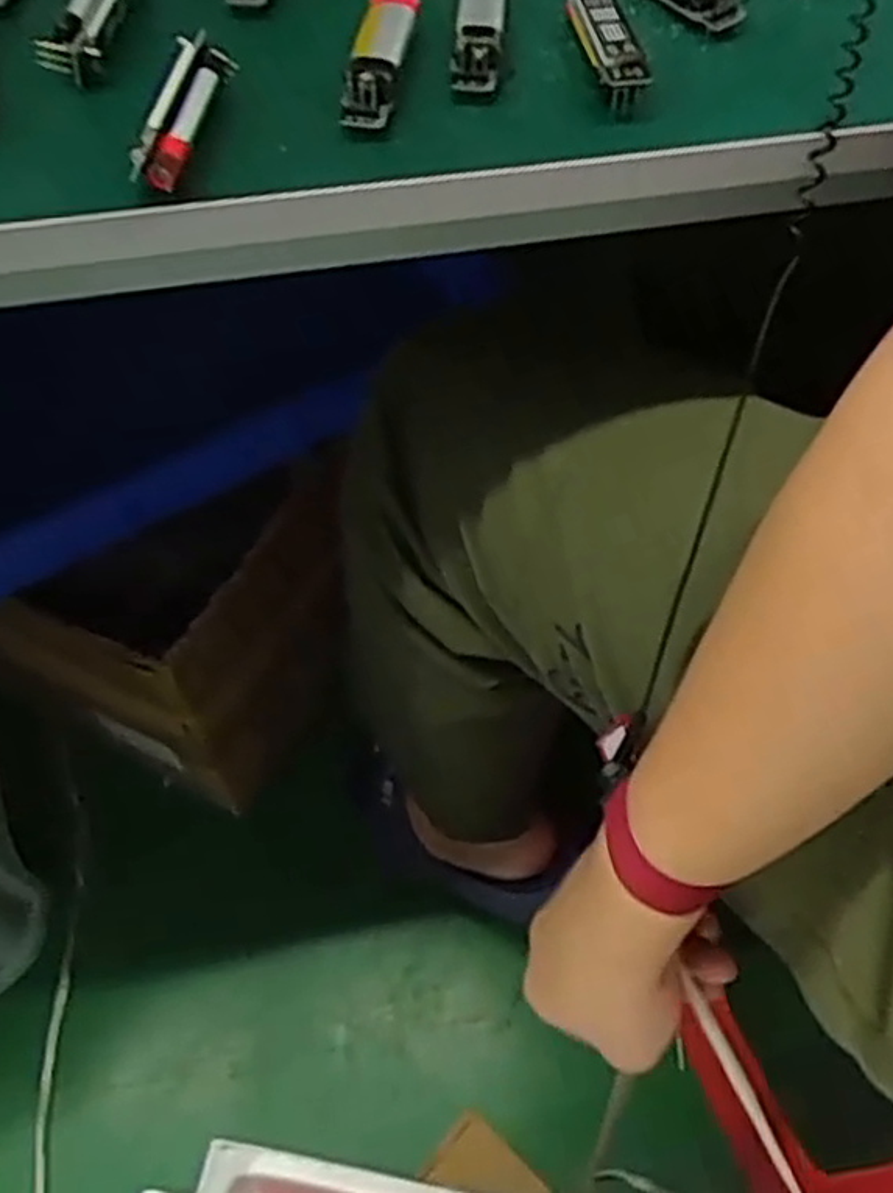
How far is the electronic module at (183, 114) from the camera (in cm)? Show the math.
Edge pixels: (212, 44), (140, 184)
Actual span ≈ 5.2 cm
Span in the image = √((212 - 140)² + (184 - 44)²) = 157 px
Focal length ≈ 1030 px
Distance = focal length × actual span / span in the image = 1030 × 5.2 / 157 = 34.1 cm
